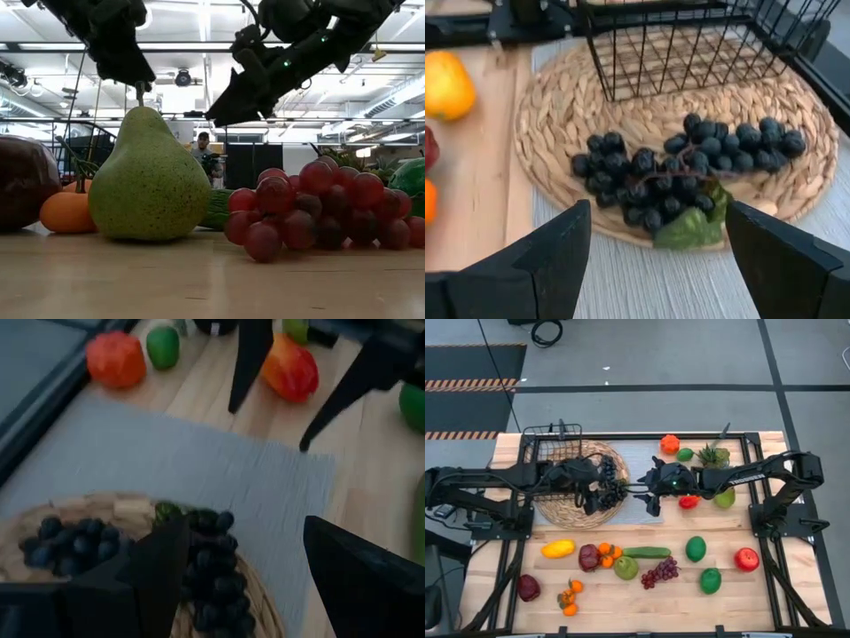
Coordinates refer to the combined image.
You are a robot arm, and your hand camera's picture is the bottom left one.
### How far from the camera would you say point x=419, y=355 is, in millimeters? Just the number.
156

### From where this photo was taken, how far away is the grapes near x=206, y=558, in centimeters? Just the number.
22.9

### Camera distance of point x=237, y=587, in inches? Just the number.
9.3

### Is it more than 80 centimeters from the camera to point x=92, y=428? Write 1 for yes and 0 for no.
0

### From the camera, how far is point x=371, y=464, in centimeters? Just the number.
34.4

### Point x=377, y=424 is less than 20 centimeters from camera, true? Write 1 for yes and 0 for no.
0

